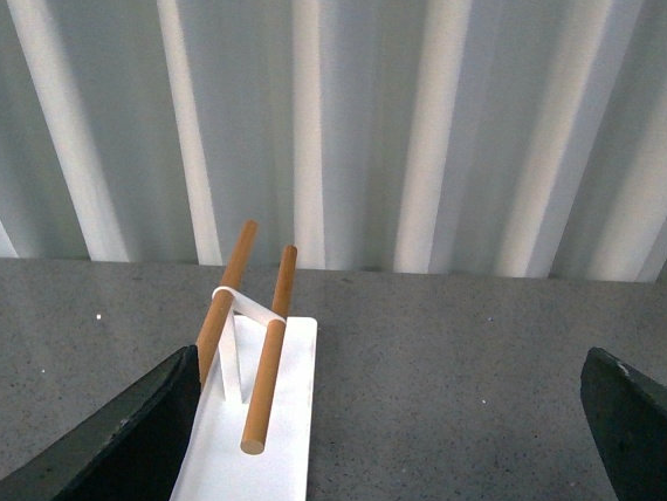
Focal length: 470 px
What distance separates the white rack near column 232, row 361 from the spot at pixel column 465, row 370? Use a full sentence.

Going straight from the white rack near column 232, row 361 to the spot at pixel column 465, row 370 covers 25.3 cm.

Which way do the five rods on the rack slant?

There are only two rods on the rack, not five, and their far ends are raised.

Please verify whether the lens is less than 30 cm from the white rack near column 232, row 361.

no

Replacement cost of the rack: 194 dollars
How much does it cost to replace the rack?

194 dollars

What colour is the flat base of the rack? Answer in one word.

White

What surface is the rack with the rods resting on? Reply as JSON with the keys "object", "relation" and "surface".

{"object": "rack with rods", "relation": "on", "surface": "dark grey floor"}

